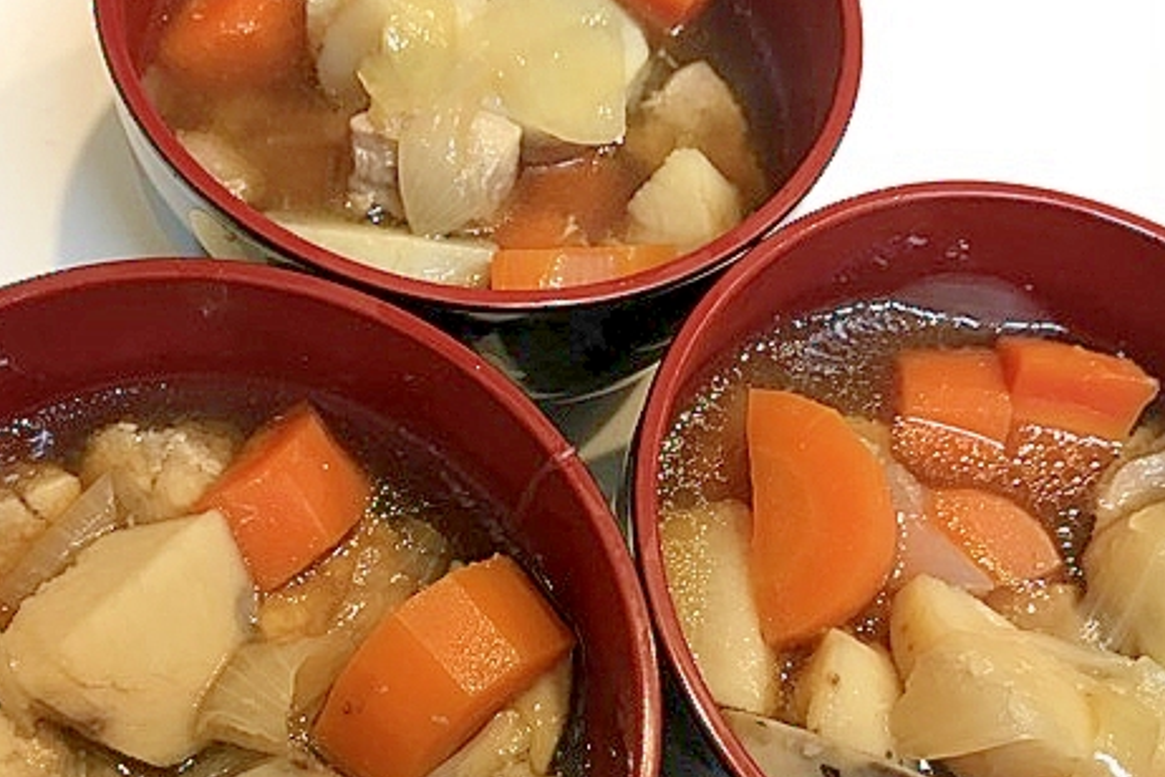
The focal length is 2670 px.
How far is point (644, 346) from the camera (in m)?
0.366
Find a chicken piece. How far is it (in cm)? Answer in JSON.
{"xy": [1, 775], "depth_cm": 31.5}
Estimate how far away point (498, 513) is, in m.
0.344
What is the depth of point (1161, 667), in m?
0.343
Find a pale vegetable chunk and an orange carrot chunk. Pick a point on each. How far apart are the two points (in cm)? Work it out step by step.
Pale vegetable chunk: pixel (137, 634), depth ~ 31.9 cm
Orange carrot chunk: pixel (437, 674), depth ~ 32.3 cm
Offset in the image plane ~ 3.6 cm
Depth offset = 32.3 - 31.9 = 0.4 cm
Total distance = sqrt(offset in the image plane**2 + depth offset**2) = sqrt(3.6**2 + 0.4**2) = 3.6 cm
